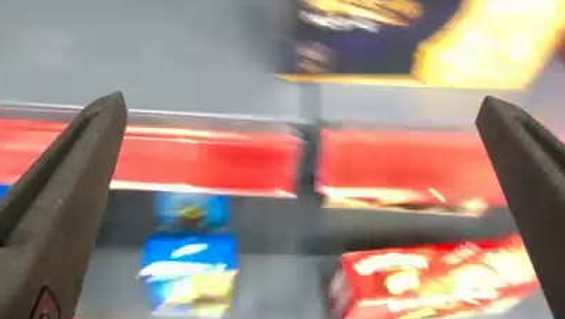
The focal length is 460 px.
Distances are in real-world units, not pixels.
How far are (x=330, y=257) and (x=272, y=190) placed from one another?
1.308 feet

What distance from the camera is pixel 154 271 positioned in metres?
0.500

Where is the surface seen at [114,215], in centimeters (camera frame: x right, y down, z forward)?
(-23.2, 7.6, 64.2)

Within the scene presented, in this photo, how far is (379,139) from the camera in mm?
269

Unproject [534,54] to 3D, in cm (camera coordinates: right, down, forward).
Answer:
(14.8, -6.2, 27.2)

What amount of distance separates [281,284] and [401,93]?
41.1 centimetres

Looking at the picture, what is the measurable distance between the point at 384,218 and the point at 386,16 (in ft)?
1.614

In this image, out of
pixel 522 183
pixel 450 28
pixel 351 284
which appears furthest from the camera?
pixel 351 284

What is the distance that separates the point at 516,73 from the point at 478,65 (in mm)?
26

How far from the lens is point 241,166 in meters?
0.278

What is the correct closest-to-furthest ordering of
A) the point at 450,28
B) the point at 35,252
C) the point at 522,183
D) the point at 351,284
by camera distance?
the point at 35,252 → the point at 522,183 → the point at 450,28 → the point at 351,284

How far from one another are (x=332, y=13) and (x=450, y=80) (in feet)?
0.300

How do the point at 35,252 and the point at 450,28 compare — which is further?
the point at 450,28

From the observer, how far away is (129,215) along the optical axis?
64.6cm

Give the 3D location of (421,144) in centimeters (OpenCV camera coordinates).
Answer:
(8.0, -0.9, 27.1)

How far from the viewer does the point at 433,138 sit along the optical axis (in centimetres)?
26.9

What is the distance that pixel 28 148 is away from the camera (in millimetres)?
261

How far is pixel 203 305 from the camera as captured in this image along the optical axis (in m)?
0.574

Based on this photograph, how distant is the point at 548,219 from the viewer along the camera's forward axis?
0.095 meters

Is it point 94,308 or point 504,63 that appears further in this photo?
point 94,308

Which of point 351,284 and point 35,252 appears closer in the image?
point 35,252

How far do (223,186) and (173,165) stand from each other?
33mm

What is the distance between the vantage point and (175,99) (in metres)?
0.268
